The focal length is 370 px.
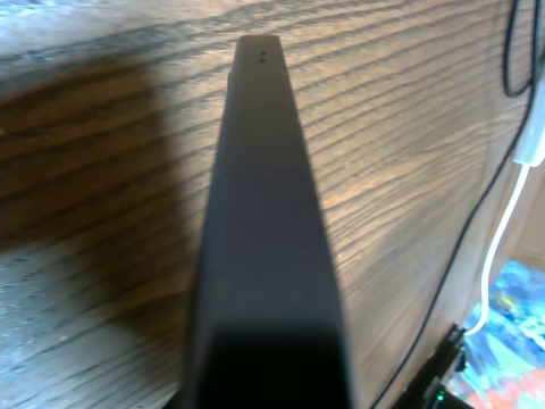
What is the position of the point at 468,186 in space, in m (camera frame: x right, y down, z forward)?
(0.193, -0.017, 0.365)

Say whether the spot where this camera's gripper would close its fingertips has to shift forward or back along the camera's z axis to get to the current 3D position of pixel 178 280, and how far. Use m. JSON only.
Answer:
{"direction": "forward", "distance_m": 0.031}

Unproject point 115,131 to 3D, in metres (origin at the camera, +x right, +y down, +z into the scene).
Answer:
(-0.040, -0.019, 0.093)

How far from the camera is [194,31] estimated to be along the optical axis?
0.327 ft

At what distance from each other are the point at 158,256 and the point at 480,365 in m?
1.217

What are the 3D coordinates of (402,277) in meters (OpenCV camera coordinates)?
(0.109, 0.062, 0.312)

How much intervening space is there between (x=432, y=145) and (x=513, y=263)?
83.9 centimetres

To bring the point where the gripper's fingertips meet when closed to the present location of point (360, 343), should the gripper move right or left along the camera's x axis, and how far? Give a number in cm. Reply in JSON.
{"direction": "right", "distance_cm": 2.2}

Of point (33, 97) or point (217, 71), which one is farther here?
point (217, 71)

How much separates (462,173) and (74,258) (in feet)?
1.086

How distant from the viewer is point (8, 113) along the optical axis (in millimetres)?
75

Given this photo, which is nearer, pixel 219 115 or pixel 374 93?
pixel 219 115

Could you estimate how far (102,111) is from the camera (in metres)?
0.089

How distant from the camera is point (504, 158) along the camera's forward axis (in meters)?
0.434

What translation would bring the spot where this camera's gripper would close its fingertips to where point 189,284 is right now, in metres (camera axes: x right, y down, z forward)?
(-0.027, -0.005, 0.035)

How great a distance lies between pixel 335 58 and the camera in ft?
0.485

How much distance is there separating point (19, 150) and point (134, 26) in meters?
0.039

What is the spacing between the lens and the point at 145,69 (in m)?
0.093

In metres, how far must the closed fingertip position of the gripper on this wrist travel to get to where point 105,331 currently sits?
0.051

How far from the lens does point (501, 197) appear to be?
1.696 ft

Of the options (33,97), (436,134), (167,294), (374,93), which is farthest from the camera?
(436,134)

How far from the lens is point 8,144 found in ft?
0.252

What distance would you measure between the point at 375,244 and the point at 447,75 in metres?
0.117

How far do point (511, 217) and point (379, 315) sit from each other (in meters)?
0.509

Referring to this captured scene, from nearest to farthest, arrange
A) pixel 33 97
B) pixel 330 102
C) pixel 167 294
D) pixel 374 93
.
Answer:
pixel 33 97 → pixel 167 294 → pixel 330 102 → pixel 374 93

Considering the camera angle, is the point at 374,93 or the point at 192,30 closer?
the point at 192,30

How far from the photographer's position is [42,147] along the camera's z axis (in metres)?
0.082
